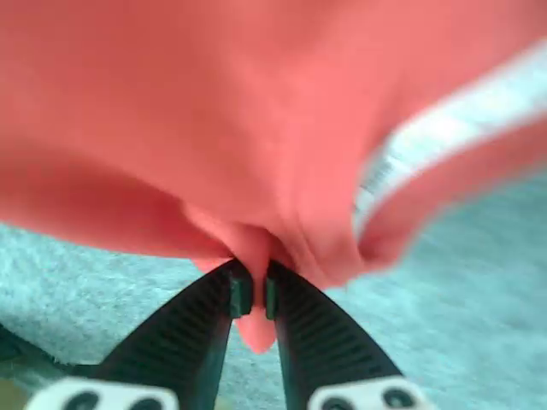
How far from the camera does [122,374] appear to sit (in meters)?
0.08

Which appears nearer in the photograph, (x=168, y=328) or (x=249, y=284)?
(x=168, y=328)

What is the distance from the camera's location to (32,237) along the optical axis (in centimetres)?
14.7

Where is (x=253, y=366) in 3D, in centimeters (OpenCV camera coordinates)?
(-1.4, 7.8, 18.7)

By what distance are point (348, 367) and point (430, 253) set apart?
0.07 metres

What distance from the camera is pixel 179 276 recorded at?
15.4 cm

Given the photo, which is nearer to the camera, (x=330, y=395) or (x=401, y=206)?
(x=330, y=395)

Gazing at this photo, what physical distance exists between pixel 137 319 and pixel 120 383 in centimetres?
10.5

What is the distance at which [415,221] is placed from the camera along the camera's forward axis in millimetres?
127

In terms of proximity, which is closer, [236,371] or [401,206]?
[401,206]

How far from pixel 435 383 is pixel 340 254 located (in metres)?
0.10

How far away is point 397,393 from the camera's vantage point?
0.244ft

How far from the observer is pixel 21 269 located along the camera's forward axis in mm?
158

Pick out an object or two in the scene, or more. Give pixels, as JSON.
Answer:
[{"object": "red shirt", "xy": [257, 128]}]

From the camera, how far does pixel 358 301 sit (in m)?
0.16

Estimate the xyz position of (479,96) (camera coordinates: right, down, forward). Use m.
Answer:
(0.055, -0.030, 0.107)

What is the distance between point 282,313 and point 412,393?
0.134ft

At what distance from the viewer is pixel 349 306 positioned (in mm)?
158
